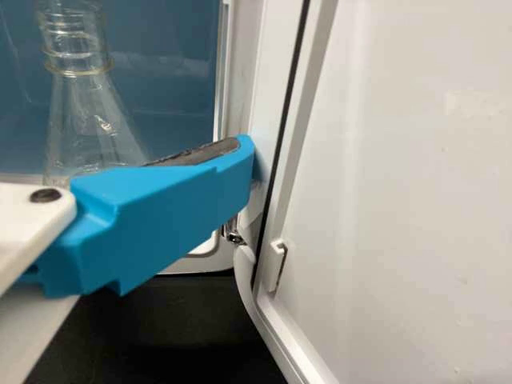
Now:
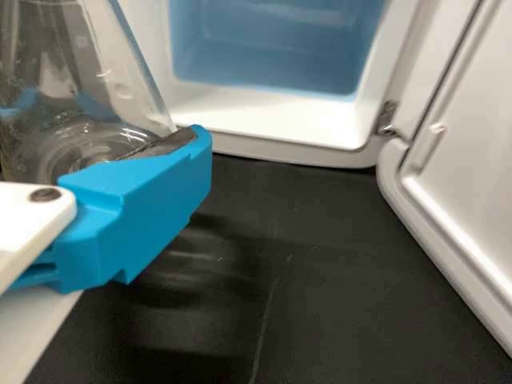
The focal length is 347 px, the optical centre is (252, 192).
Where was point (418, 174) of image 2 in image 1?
[272, 298]
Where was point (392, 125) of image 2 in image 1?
[237, 228]
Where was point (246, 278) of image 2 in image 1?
out of view
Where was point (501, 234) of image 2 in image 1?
out of view
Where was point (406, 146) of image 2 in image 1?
[253, 258]
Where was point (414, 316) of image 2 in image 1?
out of view
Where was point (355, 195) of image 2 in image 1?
[211, 315]
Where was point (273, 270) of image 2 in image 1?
out of view
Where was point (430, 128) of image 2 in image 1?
[272, 244]
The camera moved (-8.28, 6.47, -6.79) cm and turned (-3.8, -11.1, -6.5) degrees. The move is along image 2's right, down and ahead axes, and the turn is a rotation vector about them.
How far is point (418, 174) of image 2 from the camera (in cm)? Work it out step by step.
Match in image 1: (272, 298)
Lens distortion: small
Corrected for the turn = (272, 298) rotated by (3.8, 11.1, 6.5) degrees = (329, 281)
Shift in y = 281 − 174 = 107 px
Pixels from centre = 281 − 192 = 89 px
Depth = (focal length × move down − pixels from centre × move ahead) / shift = (347 × 6.47 − 89 × (-6.79)) / 107 = (2245.09 − (-604.31)) / 107 = 2849.4 / 107 = 26.6 cm
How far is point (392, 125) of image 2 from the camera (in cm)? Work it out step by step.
Match in image 1: (237, 228)
Lens distortion: small
Corrected for the turn = (237, 228) rotated by (3.8, 11.1, 6.5) degrees = (302, 207)
Shift in x = 302 − 392 = -90 px
Pixels from centre = 302 − 252 = 50 px
Depth = (focal length × move right − pixels from centre × move ahead) / shift = (347 × (-8.28) − 50 × (-6.79)) / (-90) = (-2873.16 − (-339.5)) / (-90) = -2533.66 / (-90) = 28.2 cm
